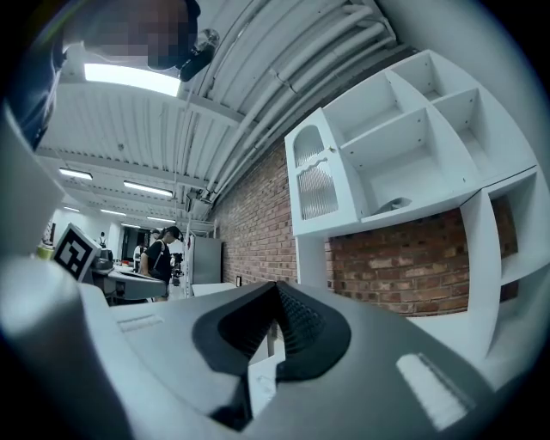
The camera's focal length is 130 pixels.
> From this vantage point, how far off is pixel 352,192?
a) 0.3 feet
b) 1.4 feet
c) 0.6 feet
d) 0.1 feet
b)
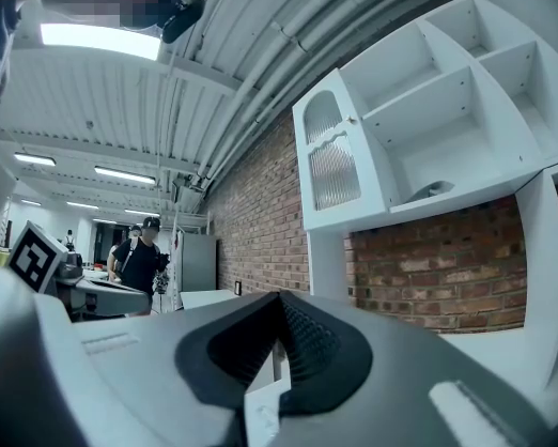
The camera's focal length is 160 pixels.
> From this vantage point, how far off is pixel 156,158?
a) 7.8 feet
b) 4.7 feet
a)
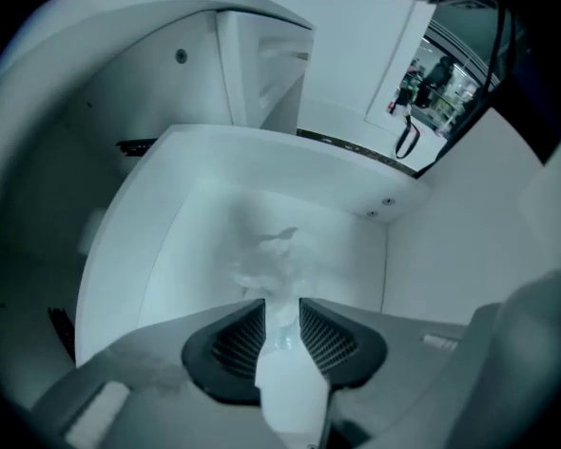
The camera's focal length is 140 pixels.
> From this vantage point, how far off is pixel 303,330?
a) 1.3 feet
b) 0.3 feet
c) 0.6 feet
d) 2.6 feet
b)
